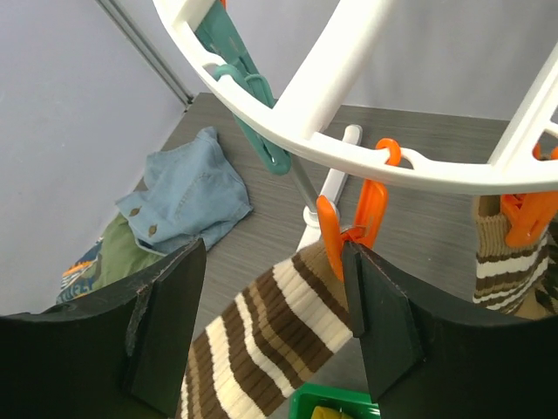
To place the green tray located at (353,403) at the striped sock located at (256,353), the robot would have to move it horizontally to the left in the image.
The depth of the green tray located at (353,403) relative to the striped sock located at (256,353), from the camera's perspective: farther.
